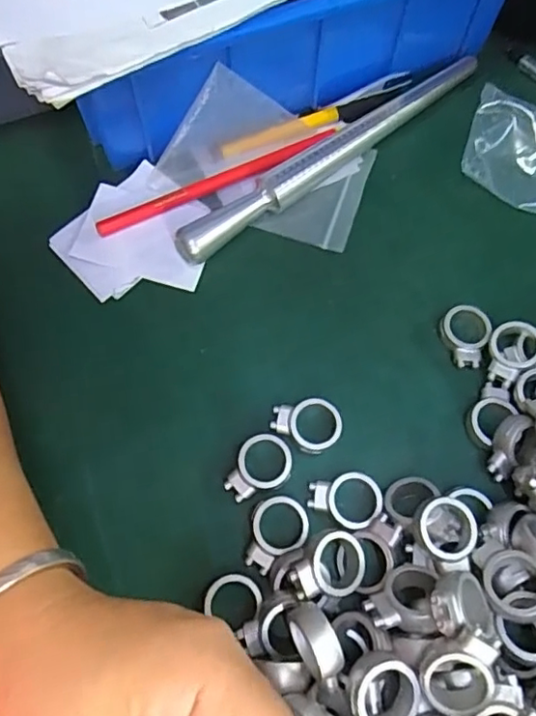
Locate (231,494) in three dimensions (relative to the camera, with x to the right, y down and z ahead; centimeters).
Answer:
(-1.7, 6.4, 27.9)

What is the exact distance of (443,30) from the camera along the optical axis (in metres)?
0.345

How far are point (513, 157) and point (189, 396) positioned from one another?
24.5cm

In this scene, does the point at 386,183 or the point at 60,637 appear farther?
the point at 386,183

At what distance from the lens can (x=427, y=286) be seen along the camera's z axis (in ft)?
1.051

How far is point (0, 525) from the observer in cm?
20.3

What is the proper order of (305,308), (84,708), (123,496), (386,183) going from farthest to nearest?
(386,183), (305,308), (123,496), (84,708)

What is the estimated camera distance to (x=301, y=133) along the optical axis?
359 millimetres

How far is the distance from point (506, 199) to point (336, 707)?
280 mm

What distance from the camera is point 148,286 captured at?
1.064ft

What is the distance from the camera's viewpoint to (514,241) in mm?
333

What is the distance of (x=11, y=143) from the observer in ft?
1.217

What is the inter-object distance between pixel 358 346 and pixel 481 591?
0.126 meters

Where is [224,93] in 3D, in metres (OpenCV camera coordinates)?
(-0.024, -0.149, 0.314)

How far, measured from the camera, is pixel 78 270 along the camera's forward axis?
12.76 inches

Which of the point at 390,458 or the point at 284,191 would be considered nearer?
the point at 390,458

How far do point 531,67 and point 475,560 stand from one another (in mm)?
321

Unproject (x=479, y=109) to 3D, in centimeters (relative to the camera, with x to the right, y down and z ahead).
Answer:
(13.2, -15.5, 35.0)

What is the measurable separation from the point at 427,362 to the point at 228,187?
15.6cm

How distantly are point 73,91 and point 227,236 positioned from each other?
106 mm

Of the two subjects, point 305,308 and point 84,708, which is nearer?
point 84,708

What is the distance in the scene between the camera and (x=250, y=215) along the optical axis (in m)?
0.326

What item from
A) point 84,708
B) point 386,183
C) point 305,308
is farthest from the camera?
point 386,183
